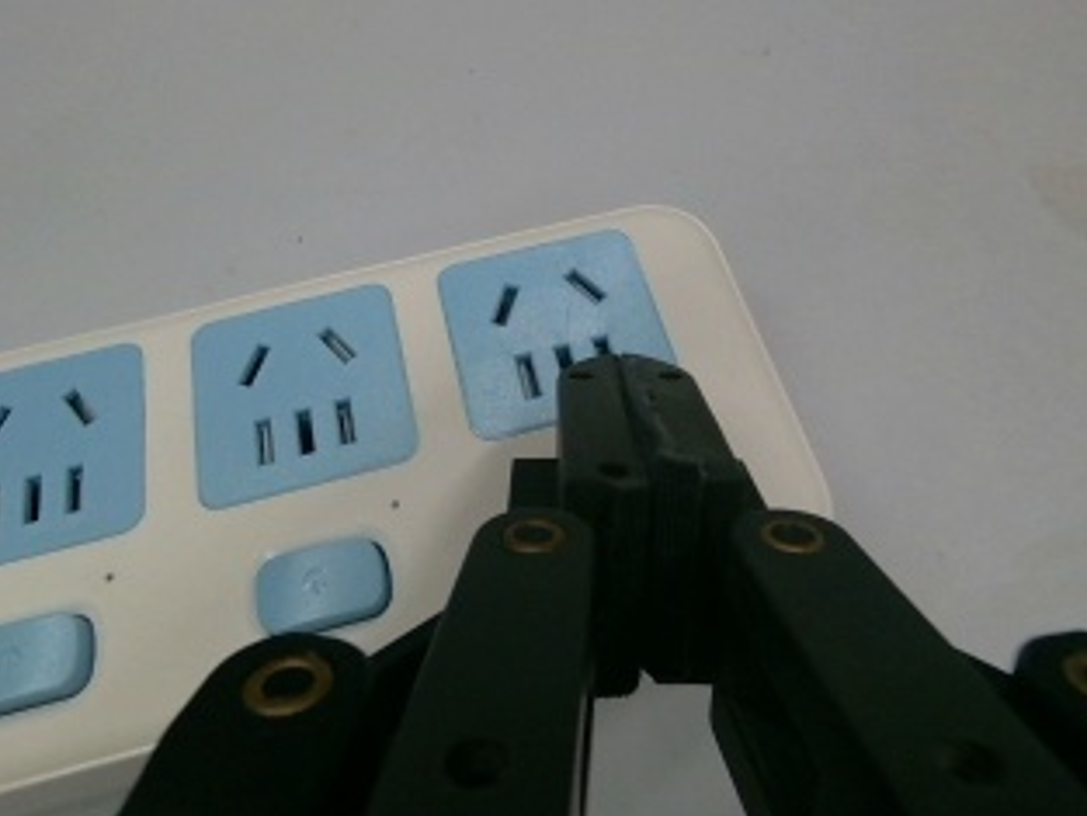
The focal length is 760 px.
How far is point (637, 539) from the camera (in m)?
0.08
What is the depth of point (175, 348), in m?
0.12
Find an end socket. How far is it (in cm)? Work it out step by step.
Position in the image: (557, 328)
Edges: (456, 357), (655, 307)
Apparent span = √((655 - 456)² + (357 - 307)²) = 205 px
Physical span ≈ 3.4 cm
Depth = focal length × physical span / apparent span = 760 × 3.4 / 205 = 12.6 cm
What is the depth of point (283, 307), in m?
0.13
